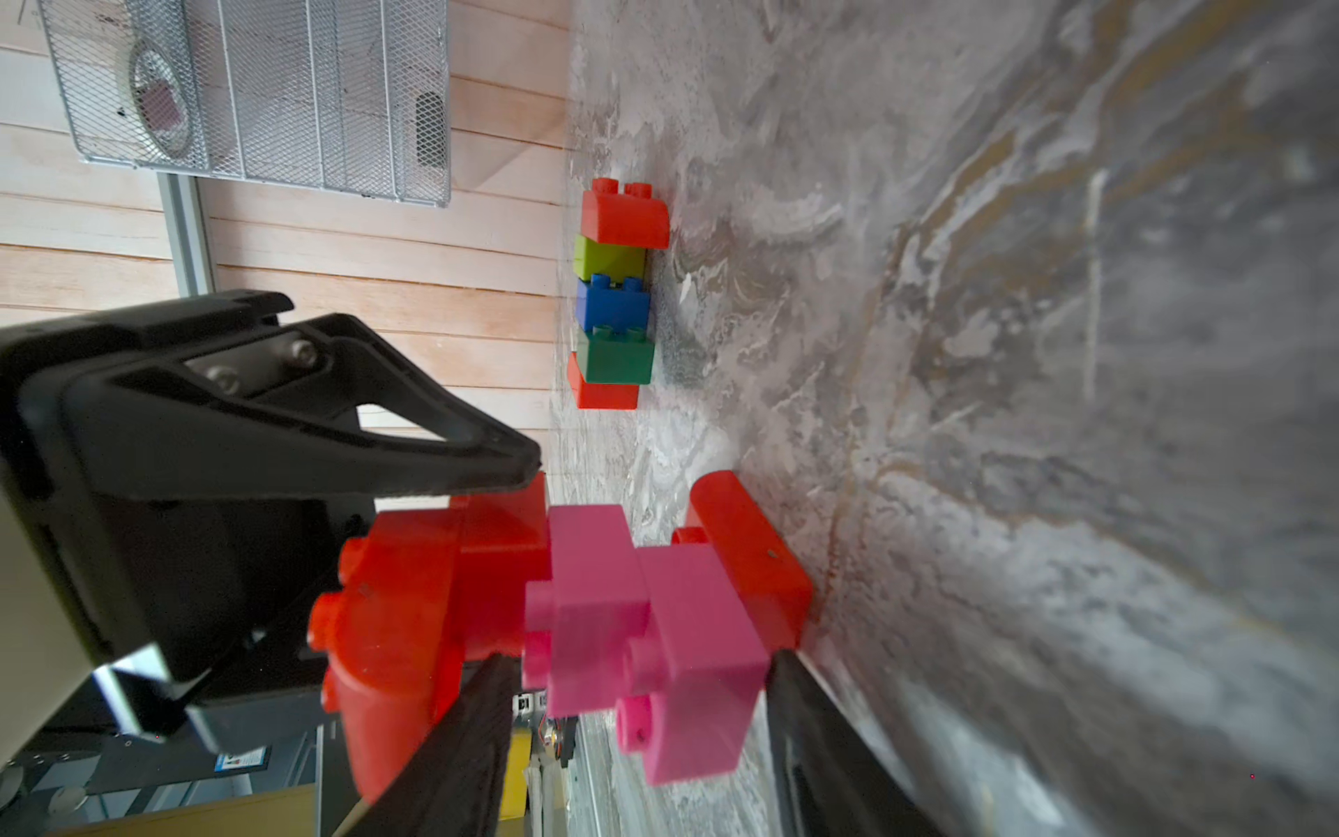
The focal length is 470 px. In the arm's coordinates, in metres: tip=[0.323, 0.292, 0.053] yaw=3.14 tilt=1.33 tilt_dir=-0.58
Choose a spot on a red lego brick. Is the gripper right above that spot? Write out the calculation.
Red lego brick: pixel (625, 219)
Spot straight below the gripper: (646, 679)
Error right in the picture ≈ -0.093 m
Error up in the picture ≈ 0.139 m
Picture right, in the arm's axes = (cos(yaw), sin(yaw)) = (cos(3.14), sin(3.14)) = (-1.000, 0.002)
Picture up, in the arm's axes = (-sin(yaw), cos(yaw)) = (-0.002, -1.000)
Move = error right · picture right + error up · picture up = -0.093 · (-1.000, 0.002) + 0.139 · (-0.002, -1.000) = (0.093, -0.139) m
New position = tip + move = (0.323, 0.292) + (0.093, -0.139) = (0.416, 0.153) m
Distance to move = √(0.093² + (-0.139)²) = 0.167 m
Lined up (within 0.02 m)? 0.167 ≥ 0.02, so no
